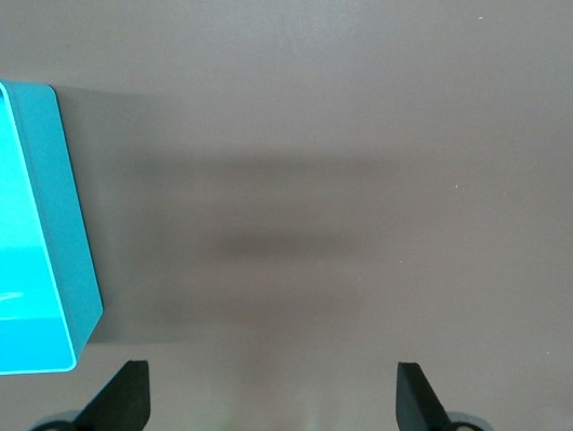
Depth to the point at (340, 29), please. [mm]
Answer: About 458mm
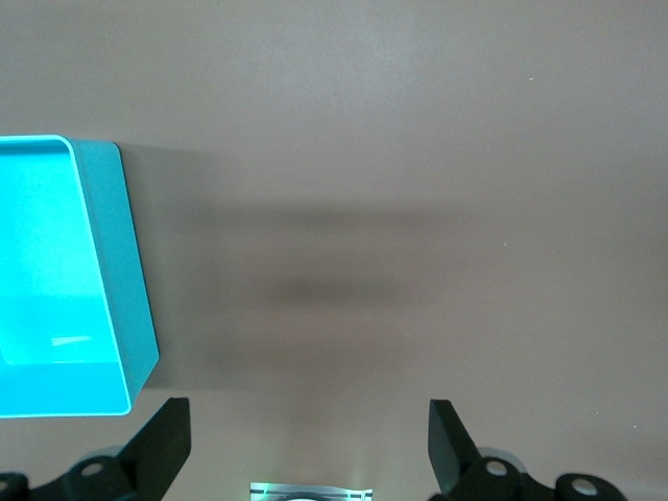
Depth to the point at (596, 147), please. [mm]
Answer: About 472mm
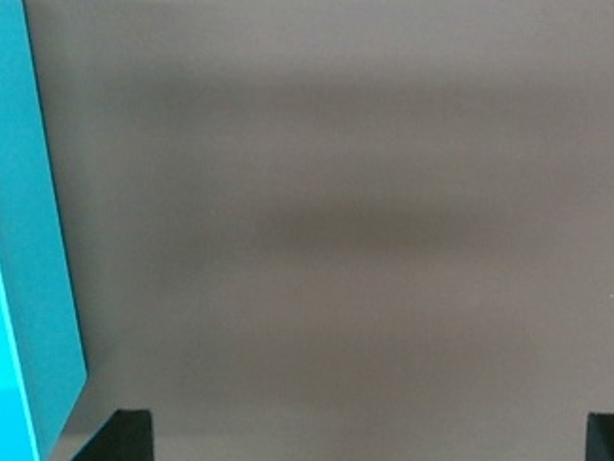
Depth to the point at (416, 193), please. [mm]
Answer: About 522mm
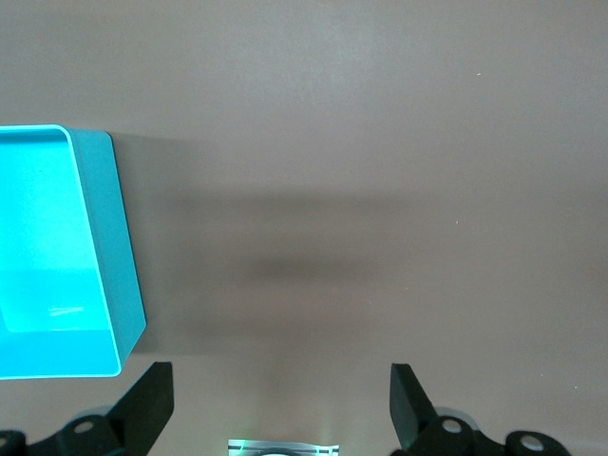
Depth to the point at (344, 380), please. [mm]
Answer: About 604mm
